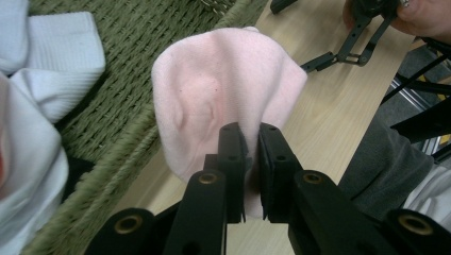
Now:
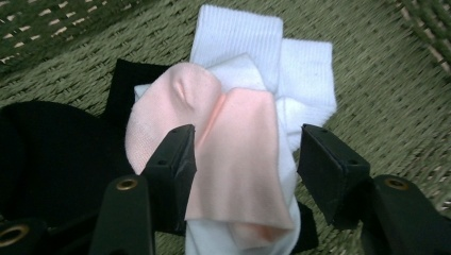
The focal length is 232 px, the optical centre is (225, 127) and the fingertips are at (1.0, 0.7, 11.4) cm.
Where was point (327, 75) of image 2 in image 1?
[93, 42]
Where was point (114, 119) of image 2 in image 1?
out of view
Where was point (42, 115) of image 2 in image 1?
out of view
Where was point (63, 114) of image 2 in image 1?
out of view
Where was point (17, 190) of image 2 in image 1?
out of view
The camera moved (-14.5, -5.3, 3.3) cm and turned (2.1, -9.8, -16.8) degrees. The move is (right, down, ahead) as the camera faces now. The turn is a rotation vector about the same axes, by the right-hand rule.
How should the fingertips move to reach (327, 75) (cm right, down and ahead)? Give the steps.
Same point in image 1: (93, 42)
Lens distortion: small
Corrected for the turn = (93, 42) rotated by (-2.1, 9.8, 16.8) degrees = (168, 31)
Shift in x = 168 − 327 = -159 px
Pixels from centre = 168 − 225 = -57 px
Depth = (focal length × move right − pixels from centre × move ahead) / shift = (232 × (-14.5) − (-57) × 3.3) / (-159) = (-3364 − (-188.1)) / (-159) = -3175.9 / (-159) = 20.0 cm
Right of the camera = (x − centre x) × depth / focal length = (327 − 225) × 20.0 / 232 = 8.8 cm
Down from the camera = (y − centre y) × depth / focal length = (75 − 127) × 20.0 / 232 = -4.5 cm
From the fingertips = (right, down, depth) − fingertips = (8.8, -4.5, 20.0) − (1.0, 0.7, 11.4) = (7.8, -5.2, 8.6) cm
Between the fingers? no
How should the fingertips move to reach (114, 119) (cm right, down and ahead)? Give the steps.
Same point in image 1: out of view, so can't triangulate
Depth by eye ≈ 16.2 cm
Right of the camera = (x − centre x) × depth / focal length = (114 − 225) × 16.2 / 232 = -7.8 cm
Down from the camera = (y − centre y) × depth / focal length = (119 − 127) × 16.2 / 232 = -0.6 cm
From the fingertips = (right, down, depth) − fingertips = (-7.8, -0.6, 16.2) − (1.0, 0.7, 11.4) = (-8.8, -1.3, 4.8) cm
Between the fingers? no
